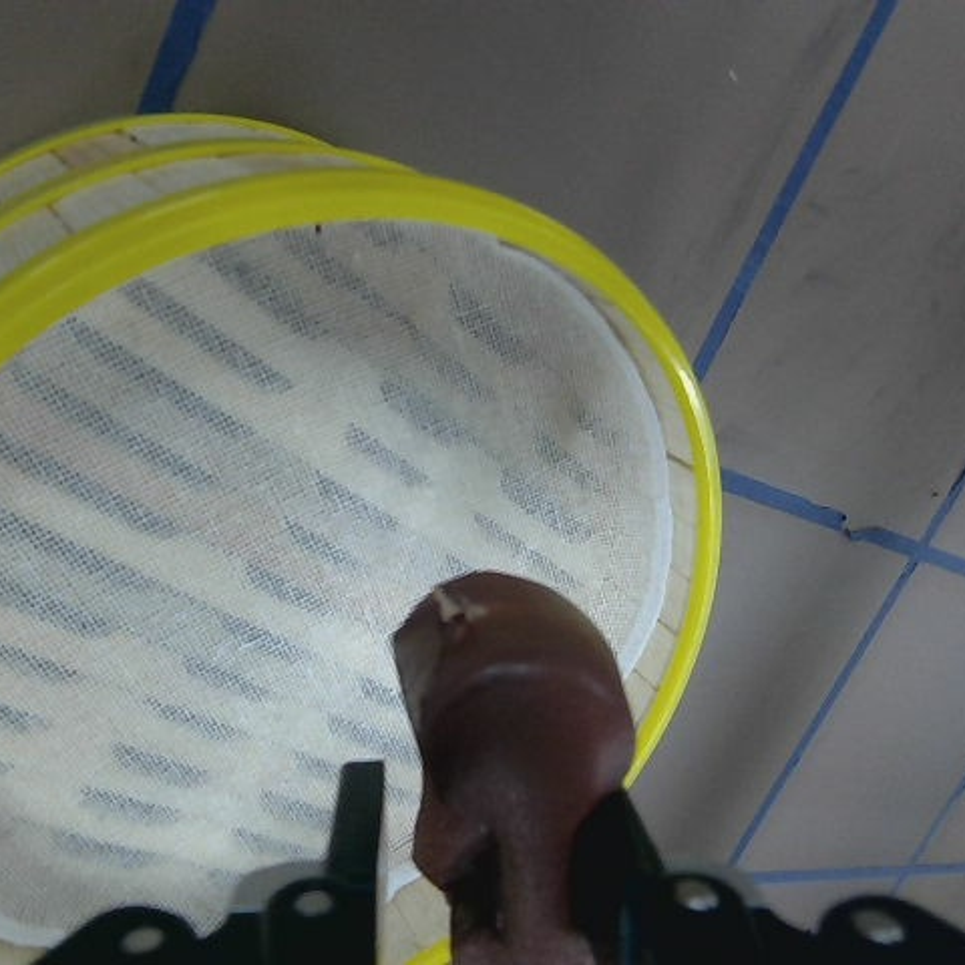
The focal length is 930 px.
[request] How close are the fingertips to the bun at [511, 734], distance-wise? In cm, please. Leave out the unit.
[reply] 2.4
